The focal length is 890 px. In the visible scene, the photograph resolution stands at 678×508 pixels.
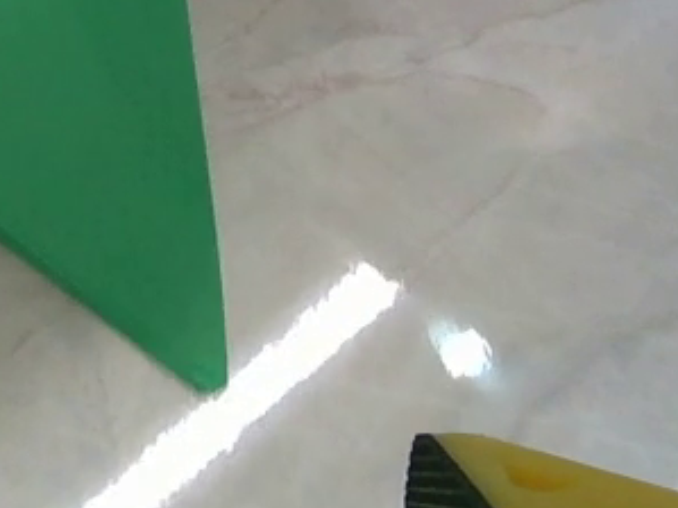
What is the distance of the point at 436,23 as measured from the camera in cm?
20.0

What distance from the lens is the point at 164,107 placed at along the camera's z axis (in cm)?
15.8

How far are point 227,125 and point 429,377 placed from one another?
7.1 cm

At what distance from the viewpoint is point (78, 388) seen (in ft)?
0.552

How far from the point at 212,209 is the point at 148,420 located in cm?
4.4

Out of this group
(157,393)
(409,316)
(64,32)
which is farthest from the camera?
(409,316)

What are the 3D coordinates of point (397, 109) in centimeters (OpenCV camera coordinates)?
(1.3, -3.1, 19.7)

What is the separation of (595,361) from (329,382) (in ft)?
0.223

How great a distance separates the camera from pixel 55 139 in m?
0.150

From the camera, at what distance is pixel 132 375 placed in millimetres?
173

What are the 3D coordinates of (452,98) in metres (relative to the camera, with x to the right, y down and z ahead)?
(0.025, -0.035, 0.203)

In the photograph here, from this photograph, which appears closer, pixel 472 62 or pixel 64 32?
pixel 64 32

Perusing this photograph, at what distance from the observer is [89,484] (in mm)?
171

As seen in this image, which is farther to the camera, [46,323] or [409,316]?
[409,316]

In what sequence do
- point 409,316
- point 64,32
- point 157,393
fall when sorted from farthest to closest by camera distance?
point 409,316
point 157,393
point 64,32

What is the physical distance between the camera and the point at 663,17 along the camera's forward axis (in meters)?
0.229

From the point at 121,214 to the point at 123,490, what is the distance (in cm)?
5.5

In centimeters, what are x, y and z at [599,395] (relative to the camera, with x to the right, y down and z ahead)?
(5.9, 3.2, 22.5)

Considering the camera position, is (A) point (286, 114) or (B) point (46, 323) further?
(A) point (286, 114)

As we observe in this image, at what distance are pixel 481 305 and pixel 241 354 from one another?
0.189 ft

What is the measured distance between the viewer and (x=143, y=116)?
157mm

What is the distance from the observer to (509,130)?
0.689 feet

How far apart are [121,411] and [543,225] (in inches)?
4.13
